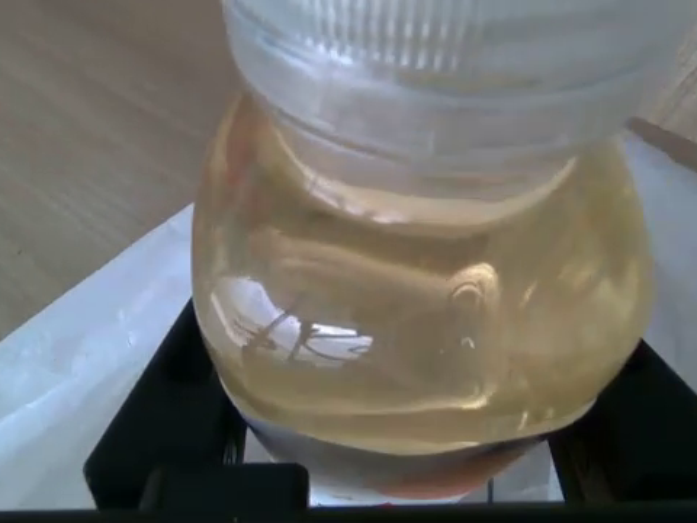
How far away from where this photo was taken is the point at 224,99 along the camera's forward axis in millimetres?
335

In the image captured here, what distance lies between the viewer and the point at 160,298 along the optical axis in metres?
0.251

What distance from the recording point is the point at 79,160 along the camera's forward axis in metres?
0.307

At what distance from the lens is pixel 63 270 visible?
263mm

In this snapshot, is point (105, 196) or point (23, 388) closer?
point (23, 388)

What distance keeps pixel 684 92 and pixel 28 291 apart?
1.339 ft

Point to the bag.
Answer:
(22, 414)

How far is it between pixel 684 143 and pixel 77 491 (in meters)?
0.396

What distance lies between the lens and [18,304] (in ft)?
0.828

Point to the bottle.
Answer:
(416, 305)

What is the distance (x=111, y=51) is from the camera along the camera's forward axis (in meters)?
0.368

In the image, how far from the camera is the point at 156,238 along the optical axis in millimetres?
272

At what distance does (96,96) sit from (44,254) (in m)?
0.138

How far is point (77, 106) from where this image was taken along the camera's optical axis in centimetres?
33.4

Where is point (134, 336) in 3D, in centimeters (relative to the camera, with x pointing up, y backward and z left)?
(-3.9, -24.0, 11.1)

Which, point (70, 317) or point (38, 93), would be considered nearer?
point (70, 317)

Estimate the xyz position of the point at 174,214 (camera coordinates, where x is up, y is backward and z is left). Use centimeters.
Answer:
(2.9, -28.3, 10.6)

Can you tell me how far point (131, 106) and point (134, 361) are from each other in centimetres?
19.7

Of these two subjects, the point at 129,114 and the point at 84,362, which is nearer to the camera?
the point at 84,362
